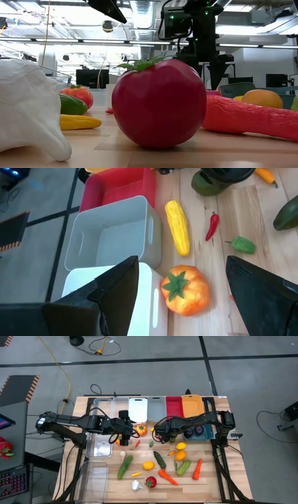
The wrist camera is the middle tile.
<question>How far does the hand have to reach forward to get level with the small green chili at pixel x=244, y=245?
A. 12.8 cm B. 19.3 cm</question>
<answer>B</answer>
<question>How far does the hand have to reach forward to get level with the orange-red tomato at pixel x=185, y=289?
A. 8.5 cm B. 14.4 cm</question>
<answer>B</answer>
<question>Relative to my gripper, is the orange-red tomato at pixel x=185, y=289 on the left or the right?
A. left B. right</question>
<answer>B</answer>
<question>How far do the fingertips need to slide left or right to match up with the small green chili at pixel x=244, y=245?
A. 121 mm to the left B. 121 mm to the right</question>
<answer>B</answer>
